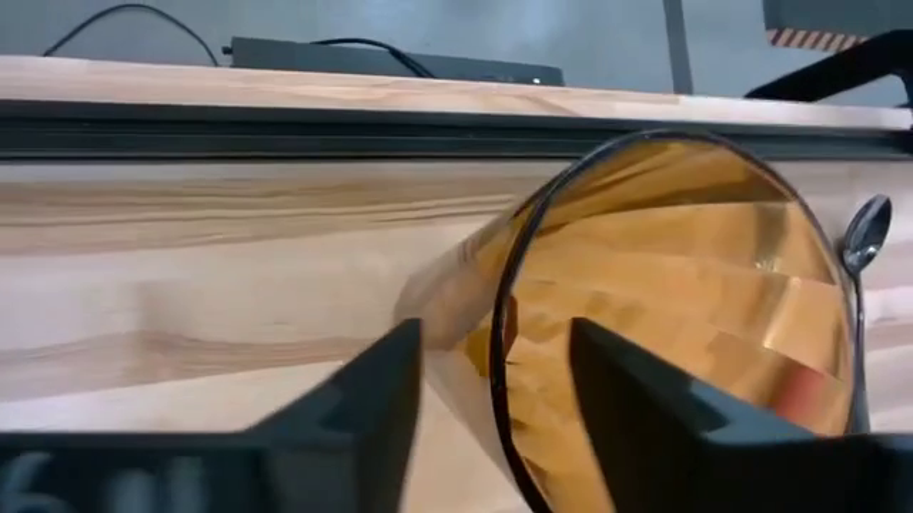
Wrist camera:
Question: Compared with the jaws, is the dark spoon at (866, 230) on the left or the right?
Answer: Right, no doubt.

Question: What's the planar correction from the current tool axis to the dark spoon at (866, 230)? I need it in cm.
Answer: It's 28.2 centimeters to the right and 3.6 centimeters down in the gripper's frame.

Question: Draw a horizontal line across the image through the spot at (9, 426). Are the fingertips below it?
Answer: No.

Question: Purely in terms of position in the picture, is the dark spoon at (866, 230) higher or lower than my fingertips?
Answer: The dark spoon at (866, 230) is higher in the picture.

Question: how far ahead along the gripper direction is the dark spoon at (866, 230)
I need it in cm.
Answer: 22.0 centimeters or so.

